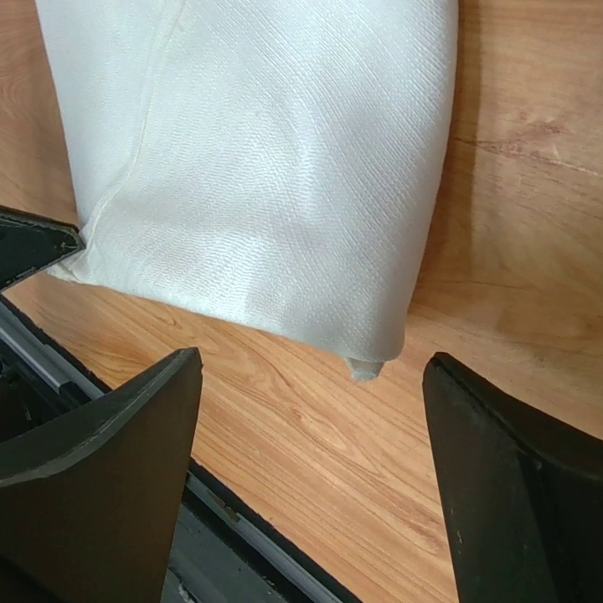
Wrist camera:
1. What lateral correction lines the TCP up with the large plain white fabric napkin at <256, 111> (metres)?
Best guess: 0.019 metres left.
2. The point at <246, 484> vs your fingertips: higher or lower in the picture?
The point at <246, 484> is lower in the picture.
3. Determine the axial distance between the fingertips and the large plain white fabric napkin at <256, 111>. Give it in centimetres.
9.1 centimetres in the pointing direction.
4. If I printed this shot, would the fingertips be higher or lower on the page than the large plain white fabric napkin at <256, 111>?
In the shot, the fingertips appear lower than the large plain white fabric napkin at <256, 111>.
